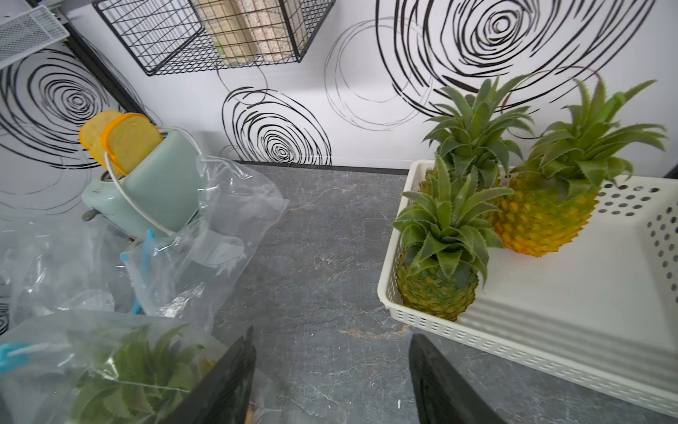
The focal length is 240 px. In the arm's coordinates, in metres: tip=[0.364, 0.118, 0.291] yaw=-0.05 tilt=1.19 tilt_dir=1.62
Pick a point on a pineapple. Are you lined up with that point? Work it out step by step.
Pineapple: at (448, 237)
Going straight down, the gripper lands at: (387, 406)
Gap right in the image ≈ 0.084 m
Gap up in the image ≈ 0.101 m
Image right, in the arm's axes = (cos(yaw), sin(yaw)) = (cos(-0.05), sin(-0.05)) = (0.999, -0.050)
Image up, in the arm's axes = (-sin(yaw), cos(yaw)) = (0.050, 0.999)
Move = gap right × image right + gap up × image up = 0.084 × (0.999, -0.050) + 0.101 × (0.050, 0.999) = (0.089, 0.097) m
New position = tip + move = (0.364, 0.118) + (0.089, 0.097) = (0.453, 0.215) m
Distance to move = √(0.089² + 0.097²) = 0.132 m
Lined up (within 0.02 m)? 0.132 ≥ 0.02, so no
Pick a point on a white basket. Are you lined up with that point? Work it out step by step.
White basket: at (575, 312)
Going straight down, the gripper lands at: (387, 406)
Gap right in the image ≈ 0.255 m
Gap up in the image ≈ 0.087 m
Image right, in the arm's axes = (cos(yaw), sin(yaw)) = (cos(-0.05), sin(-0.05)) = (0.999, -0.050)
Image up, in the arm's axes = (-sin(yaw), cos(yaw)) = (0.050, 0.999)
Move = gap right × image right + gap up × image up = 0.255 × (0.999, -0.050) + 0.087 × (0.050, 0.999) = (0.259, 0.074) m
New position = tip + move = (0.364, 0.118) + (0.259, 0.074) = (0.623, 0.192) m
Distance to move = √(0.259² + 0.074²) = 0.269 m
Lined up (within 0.02 m)? 0.269 ≥ 0.02, so no
